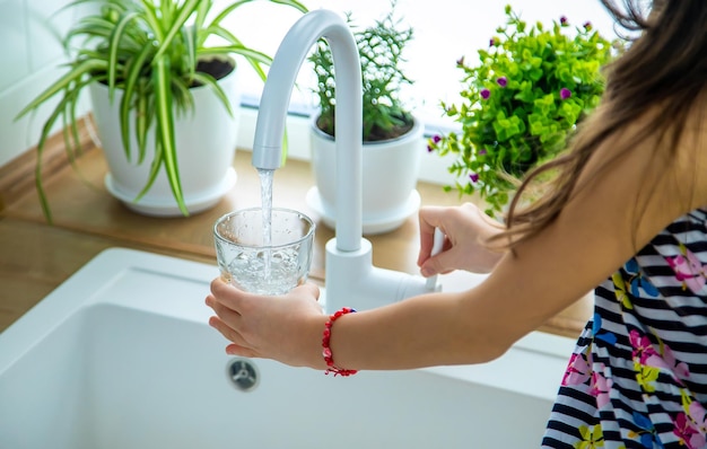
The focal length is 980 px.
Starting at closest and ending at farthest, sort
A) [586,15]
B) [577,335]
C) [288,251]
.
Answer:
[288,251], [577,335], [586,15]

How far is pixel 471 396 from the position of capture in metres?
1.10

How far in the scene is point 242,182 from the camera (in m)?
1.53

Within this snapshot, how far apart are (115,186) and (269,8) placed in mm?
396

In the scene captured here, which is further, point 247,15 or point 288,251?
point 247,15

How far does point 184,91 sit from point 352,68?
404 mm

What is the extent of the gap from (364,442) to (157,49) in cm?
59

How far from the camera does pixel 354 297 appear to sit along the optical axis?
106cm

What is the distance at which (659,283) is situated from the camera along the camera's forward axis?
0.77 m

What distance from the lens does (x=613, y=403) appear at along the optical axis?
2.69ft

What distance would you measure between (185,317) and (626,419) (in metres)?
0.57

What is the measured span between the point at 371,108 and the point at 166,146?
0.89 ft

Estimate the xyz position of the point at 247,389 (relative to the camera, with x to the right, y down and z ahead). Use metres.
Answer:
(-0.13, 0.20, 1.20)

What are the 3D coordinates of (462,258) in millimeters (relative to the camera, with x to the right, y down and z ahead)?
(109, 35, 982)

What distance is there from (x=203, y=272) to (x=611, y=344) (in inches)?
24.2

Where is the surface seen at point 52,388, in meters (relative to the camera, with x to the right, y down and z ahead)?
(-0.36, 0.20, 1.17)

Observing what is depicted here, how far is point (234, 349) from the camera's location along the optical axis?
907 millimetres

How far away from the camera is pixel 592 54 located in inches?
46.5

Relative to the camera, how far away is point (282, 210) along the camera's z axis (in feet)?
3.32

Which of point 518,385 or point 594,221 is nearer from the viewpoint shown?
point 594,221

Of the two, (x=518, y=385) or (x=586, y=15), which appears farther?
(x=586, y=15)

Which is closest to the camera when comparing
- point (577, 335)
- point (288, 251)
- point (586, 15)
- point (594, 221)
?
point (594, 221)

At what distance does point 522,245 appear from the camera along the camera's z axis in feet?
2.23
